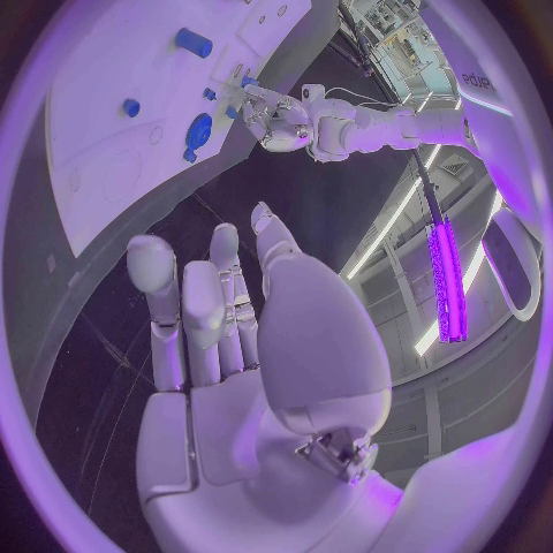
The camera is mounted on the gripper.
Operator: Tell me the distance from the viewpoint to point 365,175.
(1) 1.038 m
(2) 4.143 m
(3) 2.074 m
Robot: 1
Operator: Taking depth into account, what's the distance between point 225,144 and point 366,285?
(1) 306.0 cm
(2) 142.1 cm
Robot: 1
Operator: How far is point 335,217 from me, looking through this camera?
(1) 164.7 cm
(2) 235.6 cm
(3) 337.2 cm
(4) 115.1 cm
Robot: 4
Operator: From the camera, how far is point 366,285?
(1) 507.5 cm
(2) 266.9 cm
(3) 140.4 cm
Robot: 2
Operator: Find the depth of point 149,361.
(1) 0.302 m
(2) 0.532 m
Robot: 2
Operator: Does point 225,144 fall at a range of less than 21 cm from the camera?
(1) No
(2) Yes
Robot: 1
